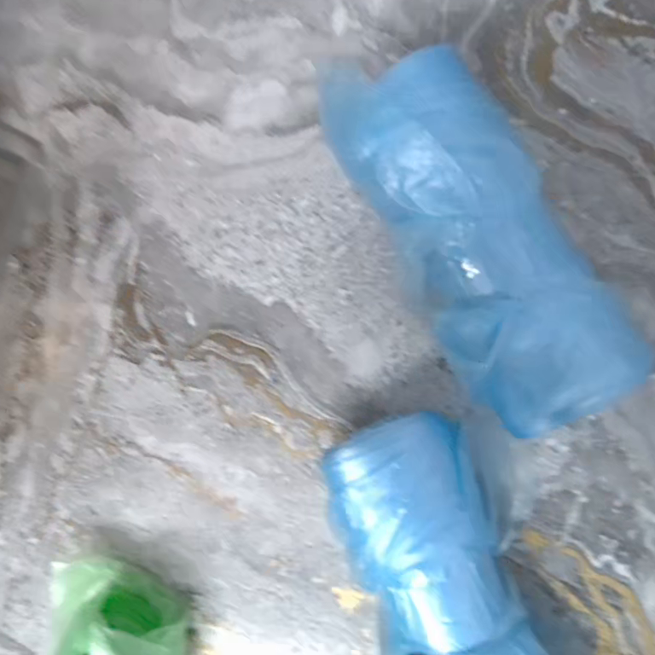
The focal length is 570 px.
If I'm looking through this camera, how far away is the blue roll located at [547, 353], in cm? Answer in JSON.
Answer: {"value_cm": 13.9}
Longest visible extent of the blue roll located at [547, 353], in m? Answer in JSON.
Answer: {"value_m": 0.095}
